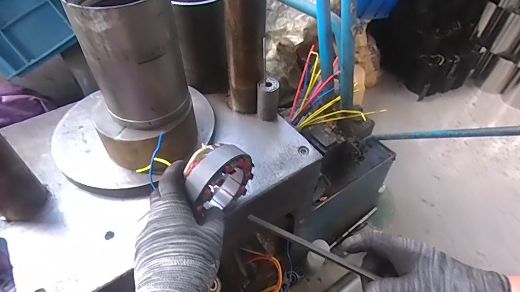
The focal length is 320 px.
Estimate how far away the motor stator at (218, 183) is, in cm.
42.8
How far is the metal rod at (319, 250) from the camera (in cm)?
41.4
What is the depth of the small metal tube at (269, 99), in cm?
59.1
